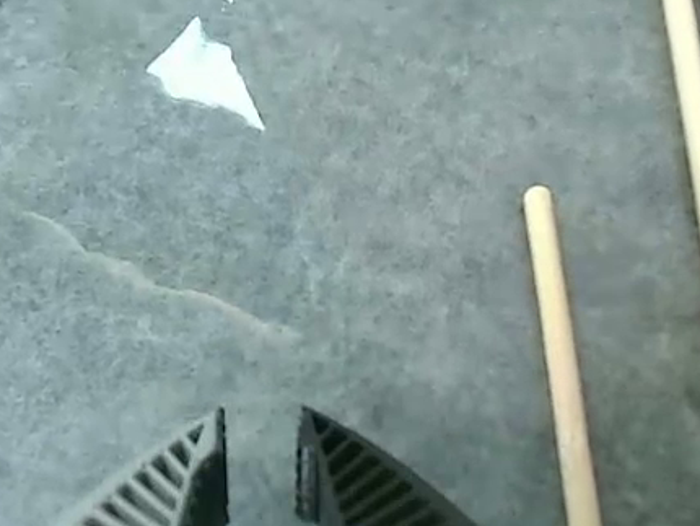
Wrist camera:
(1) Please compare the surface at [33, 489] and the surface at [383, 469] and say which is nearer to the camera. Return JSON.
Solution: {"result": "surface at [383, 469]"}
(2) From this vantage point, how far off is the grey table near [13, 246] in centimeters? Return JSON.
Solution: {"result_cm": 15.4}
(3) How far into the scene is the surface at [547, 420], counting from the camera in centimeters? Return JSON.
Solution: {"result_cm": 14.7}
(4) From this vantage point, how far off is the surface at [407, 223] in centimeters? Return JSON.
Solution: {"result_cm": 16.0}
